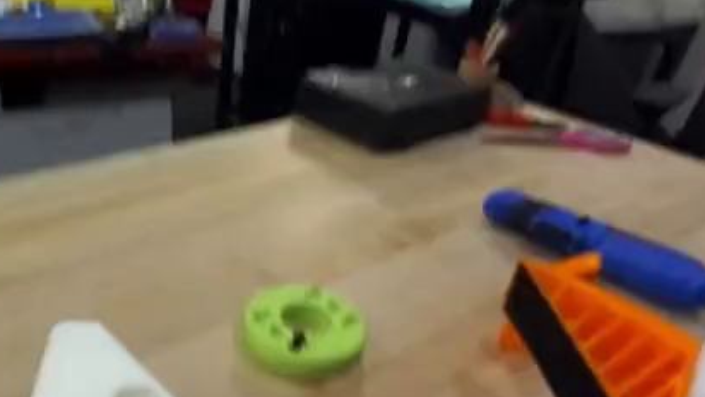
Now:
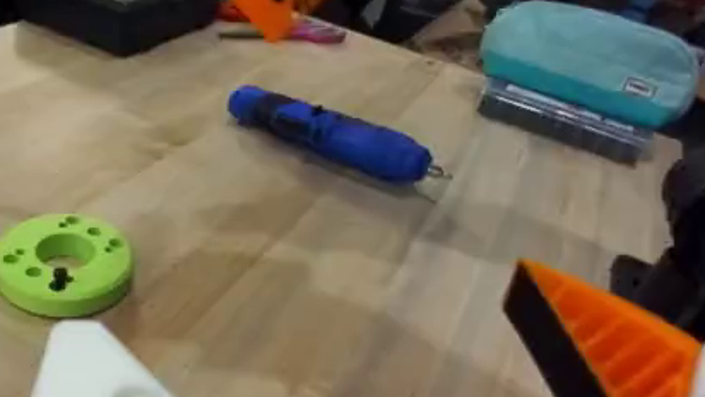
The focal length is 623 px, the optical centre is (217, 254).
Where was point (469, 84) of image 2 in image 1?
out of view
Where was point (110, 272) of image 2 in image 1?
[342, 344]
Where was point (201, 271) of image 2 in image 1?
[432, 360]
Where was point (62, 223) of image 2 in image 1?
[307, 294]
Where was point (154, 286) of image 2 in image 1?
[384, 363]
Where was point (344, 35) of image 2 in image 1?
[629, 146]
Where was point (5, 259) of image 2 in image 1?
[254, 317]
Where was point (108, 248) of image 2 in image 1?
[344, 323]
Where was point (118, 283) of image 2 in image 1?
[349, 354]
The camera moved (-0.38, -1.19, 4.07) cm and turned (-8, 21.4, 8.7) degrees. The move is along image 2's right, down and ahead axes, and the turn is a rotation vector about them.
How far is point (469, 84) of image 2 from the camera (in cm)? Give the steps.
Match in image 1: out of view, so can't triangulate
Estimated depth ≈ 85.0 cm
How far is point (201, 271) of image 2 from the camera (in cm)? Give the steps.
Match in image 1: (432, 360)
Lens distortion: small
Without the rotation = (432, 360) rotated by (8, -21.4, -8.7) degrees = (197, 254)
Shift in y = 254 - 271 = -17 px
Pixels from centre = 254 - 254 = 0 px
Depth = (focal length * move down - pixels from centre * move ahead) / shift = (623 * (-1.19) - 0 * 4.07) / (-17) = (-741.37 - 0) / (-17) = -741.37 / (-17) = 43.6 cm
